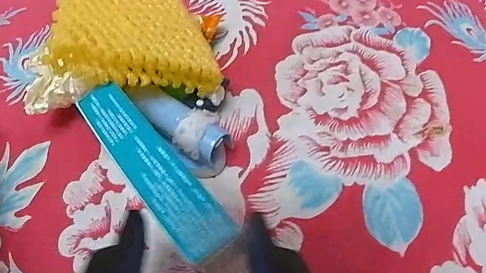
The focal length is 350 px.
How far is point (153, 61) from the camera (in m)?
0.155
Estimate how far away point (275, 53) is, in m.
0.211
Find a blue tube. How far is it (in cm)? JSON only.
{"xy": [188, 126], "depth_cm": 15.7}
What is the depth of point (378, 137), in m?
0.165
